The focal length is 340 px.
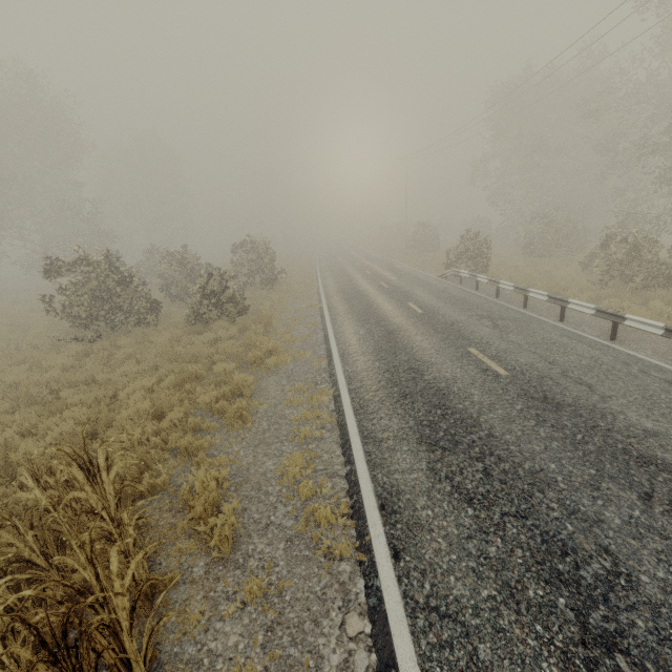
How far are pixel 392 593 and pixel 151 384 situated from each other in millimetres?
7706

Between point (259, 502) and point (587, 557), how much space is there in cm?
402

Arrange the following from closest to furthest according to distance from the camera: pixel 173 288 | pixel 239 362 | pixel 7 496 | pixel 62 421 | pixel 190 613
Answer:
pixel 190 613 → pixel 7 496 → pixel 62 421 → pixel 239 362 → pixel 173 288

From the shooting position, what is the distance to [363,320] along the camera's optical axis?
1284 cm

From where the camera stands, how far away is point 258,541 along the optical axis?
4.33 m

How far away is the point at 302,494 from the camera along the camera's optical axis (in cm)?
498

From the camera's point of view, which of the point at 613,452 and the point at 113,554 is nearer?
the point at 113,554

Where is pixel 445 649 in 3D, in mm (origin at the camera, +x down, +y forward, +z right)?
(2738, 2936, 959)

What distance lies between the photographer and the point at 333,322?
13141 millimetres

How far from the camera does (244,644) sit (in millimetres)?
3258

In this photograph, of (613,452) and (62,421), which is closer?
(613,452)

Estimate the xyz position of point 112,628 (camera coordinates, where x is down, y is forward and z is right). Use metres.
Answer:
(2.35, 2.70, -1.79)

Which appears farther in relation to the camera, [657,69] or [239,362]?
[657,69]

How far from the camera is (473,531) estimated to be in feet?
13.0

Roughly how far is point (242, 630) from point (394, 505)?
215cm

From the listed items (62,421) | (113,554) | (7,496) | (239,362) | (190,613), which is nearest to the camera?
(113,554)

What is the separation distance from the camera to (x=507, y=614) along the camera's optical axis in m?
3.11

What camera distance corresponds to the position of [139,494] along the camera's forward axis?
5371mm

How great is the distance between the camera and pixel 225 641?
10.8 feet
